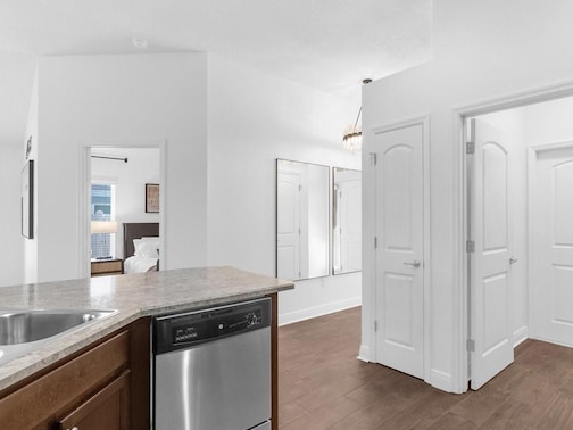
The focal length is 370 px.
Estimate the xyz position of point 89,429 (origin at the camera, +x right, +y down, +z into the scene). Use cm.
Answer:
(-68, 75, 132)

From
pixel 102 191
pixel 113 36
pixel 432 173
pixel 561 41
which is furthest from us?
pixel 102 191

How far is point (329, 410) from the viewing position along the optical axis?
239 centimetres

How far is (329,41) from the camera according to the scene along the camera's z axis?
3544 millimetres

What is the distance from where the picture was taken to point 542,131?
11.5 feet

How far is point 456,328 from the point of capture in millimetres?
2564

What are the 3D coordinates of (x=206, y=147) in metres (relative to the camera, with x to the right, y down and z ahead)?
(-0.79, -0.68, 3.79)

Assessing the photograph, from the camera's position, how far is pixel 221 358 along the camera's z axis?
1734mm

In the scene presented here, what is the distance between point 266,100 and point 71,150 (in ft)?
6.81

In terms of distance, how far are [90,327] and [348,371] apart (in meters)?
2.25

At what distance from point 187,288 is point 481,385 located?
7.33ft

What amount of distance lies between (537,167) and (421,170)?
1.68 m

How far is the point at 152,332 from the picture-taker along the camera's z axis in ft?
5.19

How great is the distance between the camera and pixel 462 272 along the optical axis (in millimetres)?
2566

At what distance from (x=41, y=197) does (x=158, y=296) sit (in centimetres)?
280

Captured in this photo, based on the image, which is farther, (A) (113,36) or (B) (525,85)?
(A) (113,36)

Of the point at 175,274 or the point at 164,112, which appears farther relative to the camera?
the point at 164,112

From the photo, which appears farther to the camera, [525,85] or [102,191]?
[102,191]

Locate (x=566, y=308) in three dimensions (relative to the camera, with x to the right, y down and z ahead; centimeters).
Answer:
(270, 90, 348)

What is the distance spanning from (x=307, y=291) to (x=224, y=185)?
171cm

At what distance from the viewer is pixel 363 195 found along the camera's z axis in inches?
128

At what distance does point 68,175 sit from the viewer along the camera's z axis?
12.5 feet

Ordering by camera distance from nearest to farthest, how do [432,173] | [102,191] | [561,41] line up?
[561,41] < [432,173] < [102,191]
